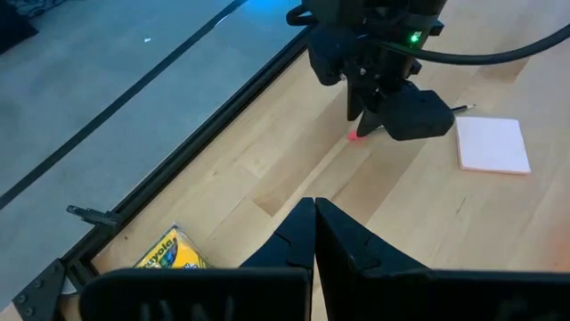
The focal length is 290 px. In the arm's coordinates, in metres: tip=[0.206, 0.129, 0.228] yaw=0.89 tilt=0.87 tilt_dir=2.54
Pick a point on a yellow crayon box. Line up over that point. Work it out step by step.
Yellow crayon box: at (173, 254)
Where the gripper would land: (317, 288)
Offset right in the image ≈ -0.161 m
Offset up in the image ≈ 0.032 m
Image right, in the arm's axes = (cos(yaw), sin(yaw)) = (cos(0.89), sin(0.89)) = (0.629, 0.777)
Image up, in the arm's axes = (-sin(yaw), cos(yaw)) = (-0.777, 0.629)
Move = offset right × image right + offset up × image up = -0.161 × (0.629, 0.777) + 0.032 × (-0.777, 0.629) = (-0.126, -0.105) m
Goal = tip + move = (0.206, 0.129) + (-0.126, -0.105) = (0.080, 0.024) m
Distance to move = √((-0.126)² + (-0.105)²) = 0.164 m
Lined up before moving (within 0.02 m)? 0.164 ≥ 0.02, so no
